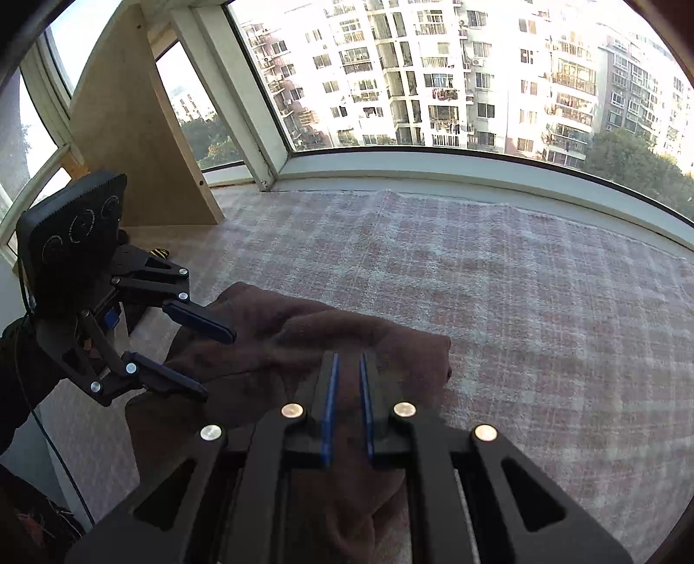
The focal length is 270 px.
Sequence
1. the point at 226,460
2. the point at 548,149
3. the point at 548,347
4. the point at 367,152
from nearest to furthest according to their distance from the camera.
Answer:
the point at 226,460 → the point at 548,347 → the point at 548,149 → the point at 367,152

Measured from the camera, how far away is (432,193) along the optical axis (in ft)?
0.877

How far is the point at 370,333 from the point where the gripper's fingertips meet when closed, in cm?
3.4

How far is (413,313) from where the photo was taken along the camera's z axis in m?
0.199

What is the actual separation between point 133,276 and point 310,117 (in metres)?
0.285

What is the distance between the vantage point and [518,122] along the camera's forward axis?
0.204 meters

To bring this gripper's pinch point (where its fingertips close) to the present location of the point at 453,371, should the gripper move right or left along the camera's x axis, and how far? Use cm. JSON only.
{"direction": "right", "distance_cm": 7.0}

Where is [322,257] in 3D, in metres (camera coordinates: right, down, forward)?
(-0.025, -0.030, 0.256)

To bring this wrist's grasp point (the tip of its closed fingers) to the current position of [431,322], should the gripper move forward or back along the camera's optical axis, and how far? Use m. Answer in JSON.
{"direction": "forward", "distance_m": 0.062}

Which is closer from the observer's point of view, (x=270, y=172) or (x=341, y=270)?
(x=341, y=270)

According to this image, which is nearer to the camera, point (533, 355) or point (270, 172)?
point (533, 355)

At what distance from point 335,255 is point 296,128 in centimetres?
21.1

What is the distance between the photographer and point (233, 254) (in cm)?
29.9

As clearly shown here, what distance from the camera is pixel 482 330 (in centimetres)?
17.6

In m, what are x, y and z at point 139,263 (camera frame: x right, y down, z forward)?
(-0.162, -0.019, 0.160)

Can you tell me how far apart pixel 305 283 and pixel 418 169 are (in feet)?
0.579

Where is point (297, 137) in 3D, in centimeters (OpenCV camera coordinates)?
(-7.2, -21.4, 33.1)

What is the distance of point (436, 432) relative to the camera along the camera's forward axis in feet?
0.218

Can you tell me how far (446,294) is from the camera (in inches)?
7.88

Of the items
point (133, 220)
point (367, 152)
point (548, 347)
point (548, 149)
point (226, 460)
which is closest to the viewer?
point (226, 460)

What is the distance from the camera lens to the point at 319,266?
0.822 ft

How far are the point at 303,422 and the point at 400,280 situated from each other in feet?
0.530

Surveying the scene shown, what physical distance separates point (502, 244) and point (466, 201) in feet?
0.220

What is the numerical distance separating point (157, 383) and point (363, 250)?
200 millimetres

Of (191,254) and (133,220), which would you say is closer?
(191,254)

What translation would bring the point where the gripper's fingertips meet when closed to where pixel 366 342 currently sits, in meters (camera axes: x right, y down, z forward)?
(0.010, -0.004, 0.029)

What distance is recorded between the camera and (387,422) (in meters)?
0.076
